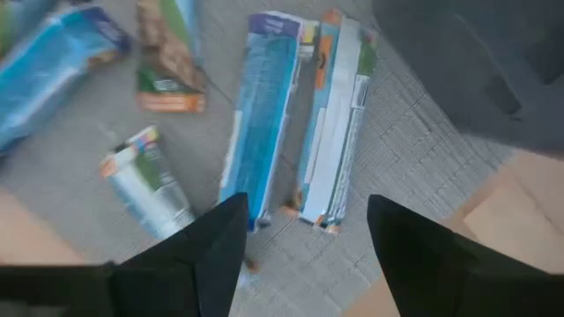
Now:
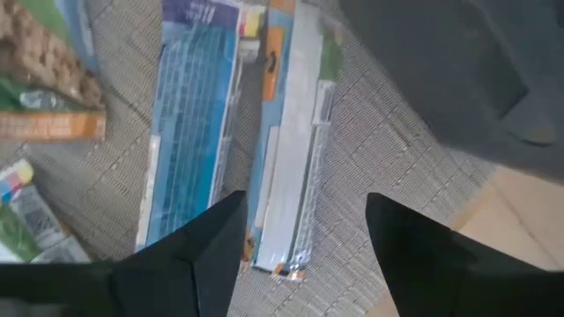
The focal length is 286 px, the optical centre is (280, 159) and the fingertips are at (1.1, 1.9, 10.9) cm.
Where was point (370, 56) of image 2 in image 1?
[399, 58]
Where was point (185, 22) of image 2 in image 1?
[263, 33]
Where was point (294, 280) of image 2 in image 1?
[331, 233]
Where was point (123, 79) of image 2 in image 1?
[217, 74]
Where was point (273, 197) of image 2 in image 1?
[318, 161]
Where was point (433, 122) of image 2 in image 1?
[450, 113]
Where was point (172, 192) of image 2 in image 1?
[248, 150]
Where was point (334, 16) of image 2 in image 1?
[371, 26]
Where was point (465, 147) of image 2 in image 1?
[478, 131]
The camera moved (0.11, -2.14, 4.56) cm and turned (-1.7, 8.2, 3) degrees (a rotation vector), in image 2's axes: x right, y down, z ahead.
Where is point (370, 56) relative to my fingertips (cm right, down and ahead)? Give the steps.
Match in image 1: (399, 58)
Lens distortion: small
With the camera's turn undone = (399, 58) rotated by (1.7, -8.2, -3) degrees = (349, 48)
Disparity in x = 349 - 370 = -21 px
Pixels from centre = 349 - 280 = 69 px
Depth = (focal length * move right - pixels from centre * move ahead) / disparity = (286 * 0.11 - 69 * 4.56) / (-21) = (31.46 - 314.64) / (-21) = -283.18 / (-21) = 13.5 cm
Right of the camera = (x - centre x) * depth / focal length = (370 - 280) * 13.5 / 286 = 4.2 cm
Down from the camera = (y - centre y) * depth / focal length = (56 - 159) * 13.5 / 286 = -4.9 cm
Offset = (right, down, depth) - fingertips = (4.2, -4.9, 13.5) - (1.1, 1.9, 10.9) = (3.1, -6.8, 2.6) cm
Would closing now pinch that exact spot? no
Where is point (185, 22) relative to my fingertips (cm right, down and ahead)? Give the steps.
Match in image 1: (263, 33)
Lens distortion: small
With the camera's turn undone = (263, 33) rotated by (1.7, -8.2, -3) degrees = (214, 22)
Disparity in x = 214 - 185 = 29 px
Pixels from centre = 214 - 280 = -66 px
Depth = (focal length * move right - pixels from centre * move ahead) / disparity = (286 * 0.11 - (-66) * 4.56) / 29 = (31.46 - (-300.96)) / 29 = 332.42 / 29 = 11.5 cm
Right of the camera = (x - centre x) * depth / focal length = (185 - 280) * 11.5 / 286 = -3.8 cm
Down from the camera = (y - centre y) * depth / focal length = (22 - 159) * 11.5 / 286 = -5.5 cm
Offset = (right, down, depth) - fingertips = (-3.8, -5.5, 11.5) - (1.1, 1.9, 10.9) = (-4.9, -7.4, 0.6) cm
Would closing now pinch that exact spot? no
